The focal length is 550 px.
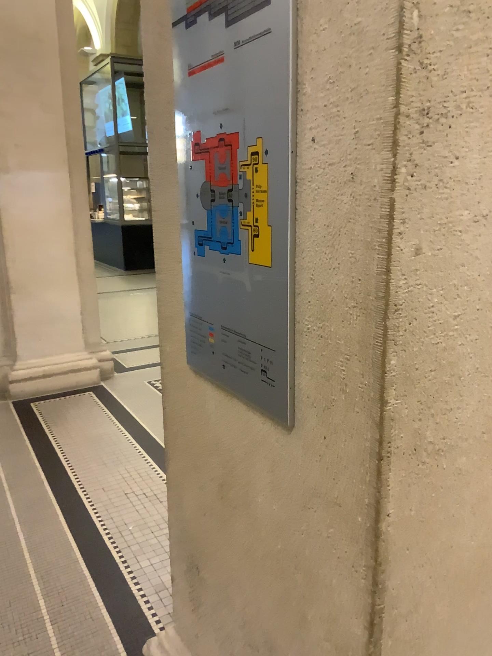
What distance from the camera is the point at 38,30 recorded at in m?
4.01

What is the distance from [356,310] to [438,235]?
148 mm

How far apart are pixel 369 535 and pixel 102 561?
1905 mm

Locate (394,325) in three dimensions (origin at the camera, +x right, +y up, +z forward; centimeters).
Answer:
(20, -1, 73)

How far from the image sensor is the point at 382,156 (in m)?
0.69

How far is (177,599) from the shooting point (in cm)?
163

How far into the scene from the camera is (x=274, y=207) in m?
0.89

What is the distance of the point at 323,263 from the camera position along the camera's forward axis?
2.67 ft

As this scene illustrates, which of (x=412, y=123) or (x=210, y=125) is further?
(x=210, y=125)

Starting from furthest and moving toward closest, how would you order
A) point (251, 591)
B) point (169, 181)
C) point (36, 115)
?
point (36, 115), point (169, 181), point (251, 591)

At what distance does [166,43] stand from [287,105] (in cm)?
53

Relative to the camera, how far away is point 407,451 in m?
0.80

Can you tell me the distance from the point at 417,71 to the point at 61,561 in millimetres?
2415

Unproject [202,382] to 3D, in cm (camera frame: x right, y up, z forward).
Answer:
(-10, -14, 125)

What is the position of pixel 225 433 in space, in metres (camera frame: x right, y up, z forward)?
(-0.04, -0.24, 1.18)

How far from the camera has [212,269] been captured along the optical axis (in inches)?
43.4

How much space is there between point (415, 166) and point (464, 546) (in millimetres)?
641

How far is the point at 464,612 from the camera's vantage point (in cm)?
97

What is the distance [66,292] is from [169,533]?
127 inches

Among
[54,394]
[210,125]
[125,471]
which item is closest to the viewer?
[210,125]

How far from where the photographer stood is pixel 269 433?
102 cm

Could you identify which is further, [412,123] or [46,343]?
[46,343]

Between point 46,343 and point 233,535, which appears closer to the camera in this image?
point 233,535
